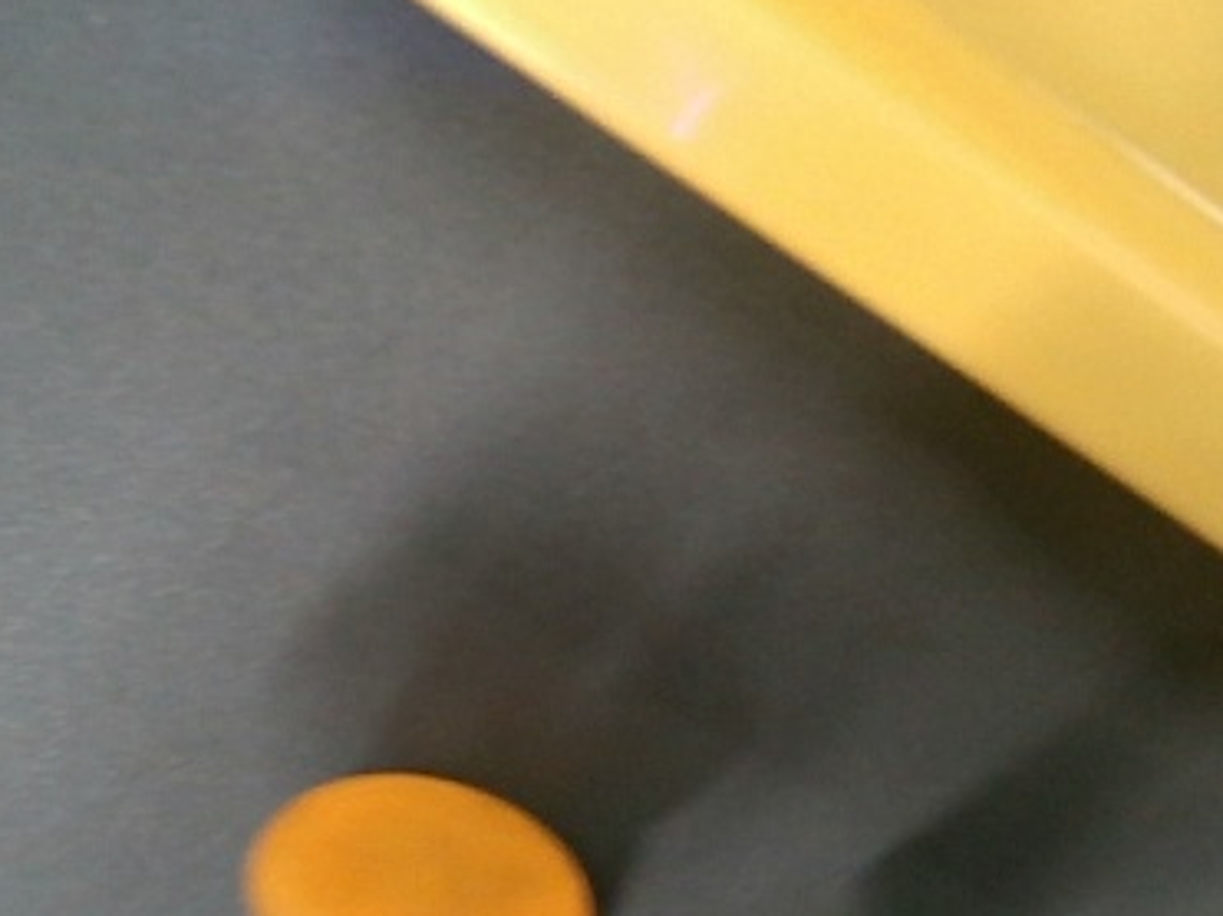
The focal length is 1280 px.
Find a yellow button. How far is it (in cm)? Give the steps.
Location: (420, 897)
Endpoints: (248, 899), (591, 899)
Apparent size = 591 - 248 = 343 px
Actual size ≈ 3.9 cm
Depth = focal length * actual size / apparent size = 1280 * 3.9 / 343 = 14.6 cm
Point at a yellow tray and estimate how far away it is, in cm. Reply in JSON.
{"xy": [1188, 120], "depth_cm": 12.7}
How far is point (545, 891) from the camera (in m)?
0.146
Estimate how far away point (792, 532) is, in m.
0.145
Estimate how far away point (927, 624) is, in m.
0.147
